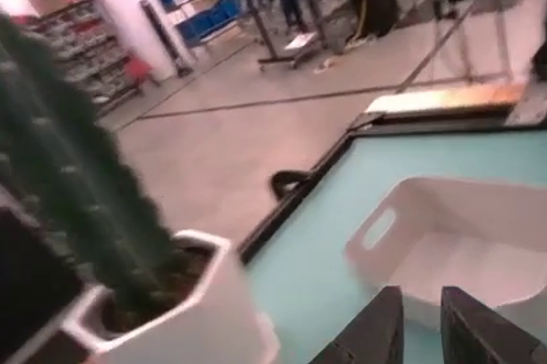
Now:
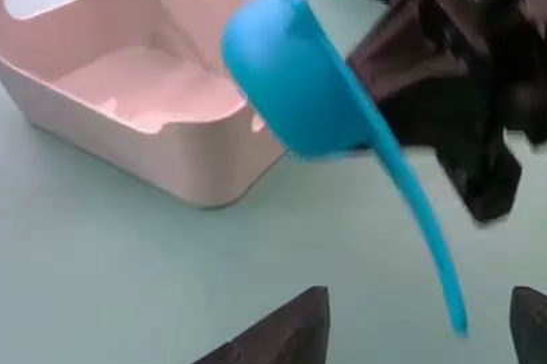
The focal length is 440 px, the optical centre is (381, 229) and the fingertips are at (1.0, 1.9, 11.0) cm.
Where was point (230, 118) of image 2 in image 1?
[535, 296]
